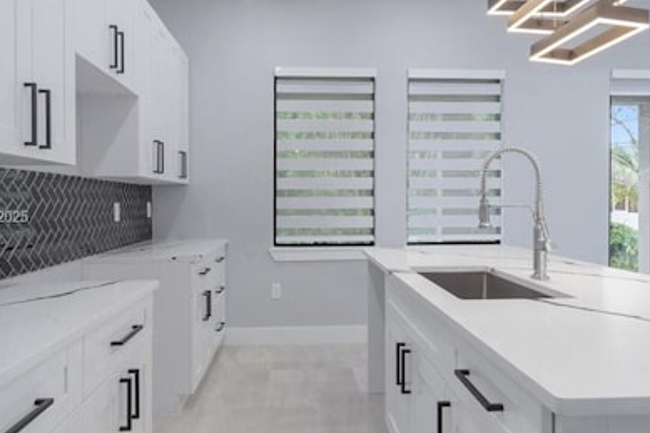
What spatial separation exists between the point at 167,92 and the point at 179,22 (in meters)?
1.10

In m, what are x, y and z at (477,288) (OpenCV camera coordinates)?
(0.66, 0.31, 2.39)

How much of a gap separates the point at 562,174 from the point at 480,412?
392 centimetres

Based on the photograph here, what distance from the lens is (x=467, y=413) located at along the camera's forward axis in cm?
132

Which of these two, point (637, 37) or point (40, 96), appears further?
point (637, 37)

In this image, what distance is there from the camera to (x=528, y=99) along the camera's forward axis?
4.66 metres

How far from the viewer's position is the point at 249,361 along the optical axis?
4062 mm

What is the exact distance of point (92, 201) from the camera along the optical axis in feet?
10.7

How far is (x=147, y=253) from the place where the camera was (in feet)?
10.7

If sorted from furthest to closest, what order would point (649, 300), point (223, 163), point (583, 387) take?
point (223, 163)
point (649, 300)
point (583, 387)

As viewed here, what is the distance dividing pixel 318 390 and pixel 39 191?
1.88 m

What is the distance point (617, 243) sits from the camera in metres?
4.93

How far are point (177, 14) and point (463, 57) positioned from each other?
92.4 inches

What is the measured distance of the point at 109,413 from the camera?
1.68 m

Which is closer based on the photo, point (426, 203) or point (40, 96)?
point (40, 96)

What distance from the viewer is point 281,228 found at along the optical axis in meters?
4.60

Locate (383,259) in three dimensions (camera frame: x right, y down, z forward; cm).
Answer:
(28, 21, 264)

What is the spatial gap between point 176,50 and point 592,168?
3485 millimetres

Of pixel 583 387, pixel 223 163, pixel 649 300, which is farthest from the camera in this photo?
pixel 223 163

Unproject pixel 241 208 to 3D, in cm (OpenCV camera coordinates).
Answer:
(-67, -7, 456)

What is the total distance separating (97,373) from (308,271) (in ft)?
10.0

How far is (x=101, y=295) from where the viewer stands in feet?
6.20

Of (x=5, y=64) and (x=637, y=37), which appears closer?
(x=5, y=64)
